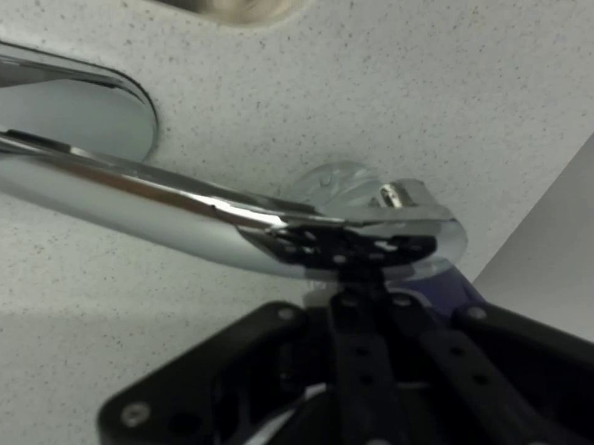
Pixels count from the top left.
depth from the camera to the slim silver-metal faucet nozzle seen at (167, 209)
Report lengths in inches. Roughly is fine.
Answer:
5
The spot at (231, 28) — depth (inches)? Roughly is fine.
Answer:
9
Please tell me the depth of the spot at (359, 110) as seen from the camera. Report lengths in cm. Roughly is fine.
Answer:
28
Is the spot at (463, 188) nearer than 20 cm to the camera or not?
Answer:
no
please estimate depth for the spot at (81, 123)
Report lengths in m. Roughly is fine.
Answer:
0.22
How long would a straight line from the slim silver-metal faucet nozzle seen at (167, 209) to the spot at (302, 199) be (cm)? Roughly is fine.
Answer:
17
